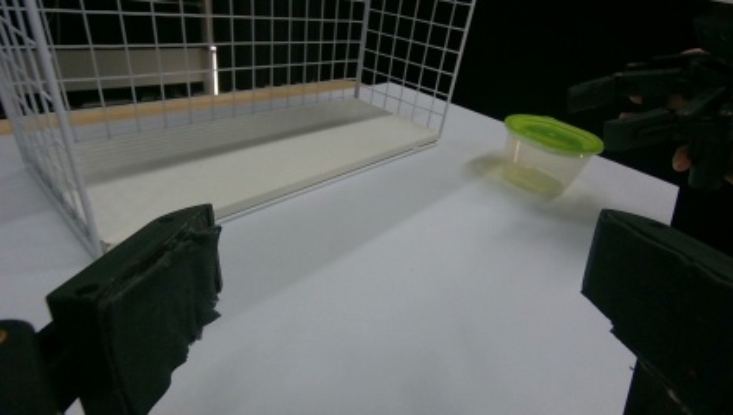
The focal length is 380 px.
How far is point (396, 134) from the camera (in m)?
0.47
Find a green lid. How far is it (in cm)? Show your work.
Pixel: (560, 142)
Endpoints: (505, 119), (600, 151)
Size in the image = √((600 − 505)² + (151 − 119)²) = 100 px
Actual size ≈ 10.0 cm
Depth = focal length × actual size / size in the image = 380 × 10.0 / 100 = 38.0 cm
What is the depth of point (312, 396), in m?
0.18
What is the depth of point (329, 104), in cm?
52.3
